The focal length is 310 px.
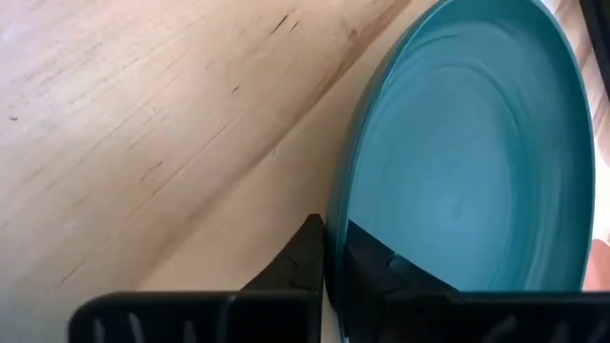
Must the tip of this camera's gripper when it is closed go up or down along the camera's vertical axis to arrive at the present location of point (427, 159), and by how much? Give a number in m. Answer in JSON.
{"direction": "up", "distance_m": 0.024}

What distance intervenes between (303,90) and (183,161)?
0.06 m

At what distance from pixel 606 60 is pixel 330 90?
32.7cm

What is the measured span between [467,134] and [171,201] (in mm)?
131

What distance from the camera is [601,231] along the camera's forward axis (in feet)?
0.94

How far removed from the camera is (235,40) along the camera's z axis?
0.12m

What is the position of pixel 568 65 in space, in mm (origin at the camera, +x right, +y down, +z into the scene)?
(139, -57, 160)

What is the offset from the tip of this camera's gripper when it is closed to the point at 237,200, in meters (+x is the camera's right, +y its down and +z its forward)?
(-0.035, -0.008, 0.006)

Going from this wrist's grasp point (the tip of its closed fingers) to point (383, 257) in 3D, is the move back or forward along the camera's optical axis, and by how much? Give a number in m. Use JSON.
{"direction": "back", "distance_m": 0.036}

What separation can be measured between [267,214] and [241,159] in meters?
0.02

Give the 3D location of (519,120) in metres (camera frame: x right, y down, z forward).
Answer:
(0.113, -0.027, 0.160)

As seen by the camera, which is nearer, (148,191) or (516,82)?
(148,191)

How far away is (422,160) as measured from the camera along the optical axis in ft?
0.43

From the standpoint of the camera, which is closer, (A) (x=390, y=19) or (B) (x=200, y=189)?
(B) (x=200, y=189)

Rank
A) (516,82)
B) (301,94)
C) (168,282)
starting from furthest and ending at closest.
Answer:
(516,82) → (301,94) → (168,282)

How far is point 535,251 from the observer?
0.563 ft

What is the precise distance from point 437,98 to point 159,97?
109 millimetres

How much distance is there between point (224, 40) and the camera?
11.2 cm

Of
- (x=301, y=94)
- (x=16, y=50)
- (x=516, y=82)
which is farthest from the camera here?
(x=516, y=82)

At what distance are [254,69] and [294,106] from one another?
0.02 metres

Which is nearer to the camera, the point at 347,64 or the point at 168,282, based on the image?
the point at 168,282

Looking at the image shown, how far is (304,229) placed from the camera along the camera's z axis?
0.300ft

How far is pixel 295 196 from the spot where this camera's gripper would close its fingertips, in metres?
0.03

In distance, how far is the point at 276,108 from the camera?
0.12 metres

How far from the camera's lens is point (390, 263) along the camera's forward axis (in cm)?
7.0

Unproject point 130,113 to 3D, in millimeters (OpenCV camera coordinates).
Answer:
(-55, -19, 97)

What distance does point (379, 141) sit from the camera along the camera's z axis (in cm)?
11.9
